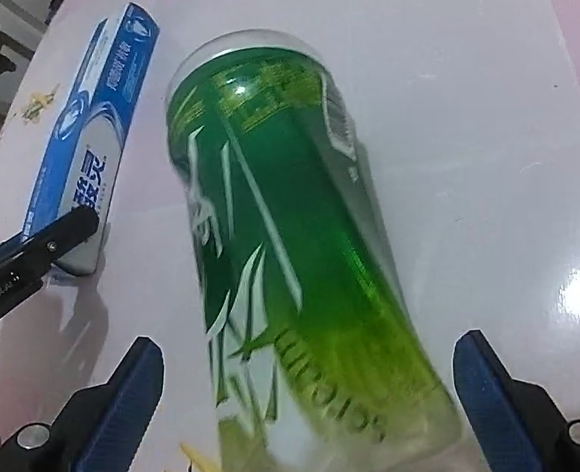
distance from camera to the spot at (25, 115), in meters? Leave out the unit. 0.424
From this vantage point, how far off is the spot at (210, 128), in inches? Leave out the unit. 5.7
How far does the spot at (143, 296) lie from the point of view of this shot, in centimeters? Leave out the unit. 23.2
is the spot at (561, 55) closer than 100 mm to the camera no
